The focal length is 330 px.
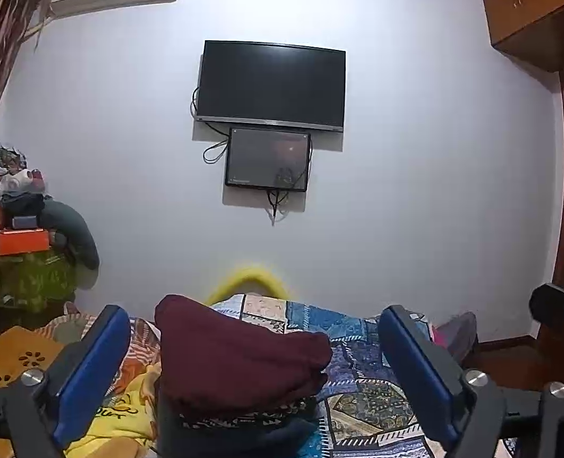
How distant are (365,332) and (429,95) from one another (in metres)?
1.432

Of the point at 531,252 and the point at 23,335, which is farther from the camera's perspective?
the point at 531,252

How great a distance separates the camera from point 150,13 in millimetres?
1461

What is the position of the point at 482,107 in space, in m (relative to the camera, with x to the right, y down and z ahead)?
(1.280, -0.744, 1.697)

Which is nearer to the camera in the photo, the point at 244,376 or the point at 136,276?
the point at 244,376

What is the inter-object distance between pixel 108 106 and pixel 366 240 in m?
1.574

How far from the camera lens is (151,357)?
0.987 m

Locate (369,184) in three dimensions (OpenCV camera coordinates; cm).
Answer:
(46.2, -23.0, 169.1)

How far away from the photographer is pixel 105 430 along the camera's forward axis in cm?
41.9

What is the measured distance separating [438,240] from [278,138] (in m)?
1.078

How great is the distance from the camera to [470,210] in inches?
69.48

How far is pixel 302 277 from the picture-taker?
1.725m

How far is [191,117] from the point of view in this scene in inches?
61.74

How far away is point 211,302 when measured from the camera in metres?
1.694

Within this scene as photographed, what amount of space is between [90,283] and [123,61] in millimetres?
1264

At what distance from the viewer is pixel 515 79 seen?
1.696 meters

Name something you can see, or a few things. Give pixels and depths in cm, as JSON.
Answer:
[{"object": "cluttered stand", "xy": [28, 248], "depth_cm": 112.4}, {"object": "yellow blanket", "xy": [113, 441], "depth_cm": 40.0}, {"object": "folded maroon garment", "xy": [237, 356], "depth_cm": 47.5}]

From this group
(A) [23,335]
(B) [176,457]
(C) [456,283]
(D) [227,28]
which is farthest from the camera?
(C) [456,283]
